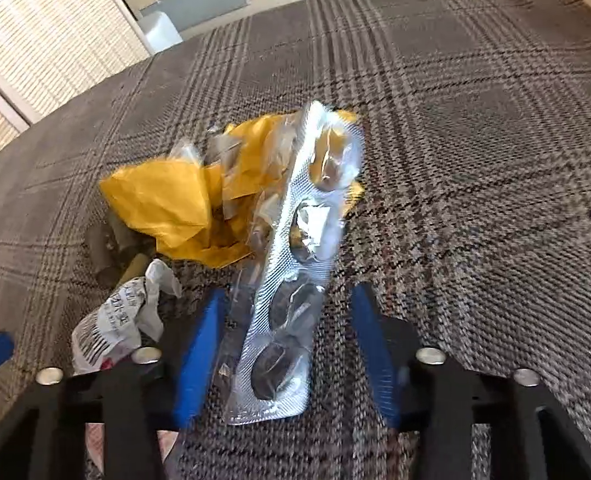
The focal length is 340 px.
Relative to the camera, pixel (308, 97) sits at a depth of 20.4 cm.
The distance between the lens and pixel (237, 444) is 11.9 cm.
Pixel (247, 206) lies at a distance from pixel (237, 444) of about 9.6 cm.
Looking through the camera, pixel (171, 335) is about 8.7 cm away.
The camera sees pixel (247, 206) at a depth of 11.5 cm.
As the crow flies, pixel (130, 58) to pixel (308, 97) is 88.9 cm.
